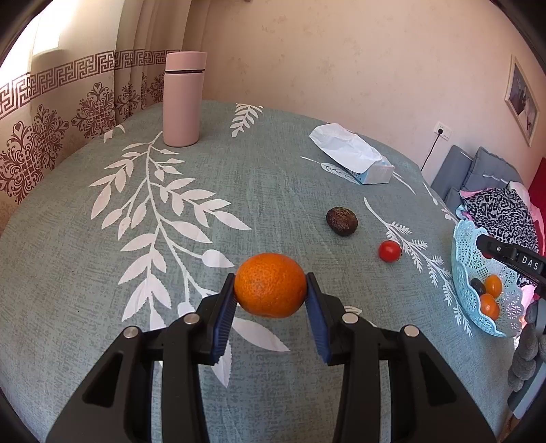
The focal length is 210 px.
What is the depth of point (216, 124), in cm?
38.8
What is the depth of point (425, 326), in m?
0.161
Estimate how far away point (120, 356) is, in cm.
4.9
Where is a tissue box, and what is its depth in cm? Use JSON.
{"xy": [379, 172], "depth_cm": 33.7}
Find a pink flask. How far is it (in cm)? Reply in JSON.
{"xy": [184, 68], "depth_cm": 22.0}
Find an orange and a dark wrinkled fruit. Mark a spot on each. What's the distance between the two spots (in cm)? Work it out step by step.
Orange: pixel (270, 286), depth ≈ 9.7 cm
Dark wrinkled fruit: pixel (342, 220), depth ≈ 22.8 cm
Difference across the image ≈ 8.8 cm
Depth difference = 22.8 − 9.7 = 13.1 cm
Distance = √(difference across the image² + depth difference²) = √(8.8² + 13.1²) = 15.8 cm
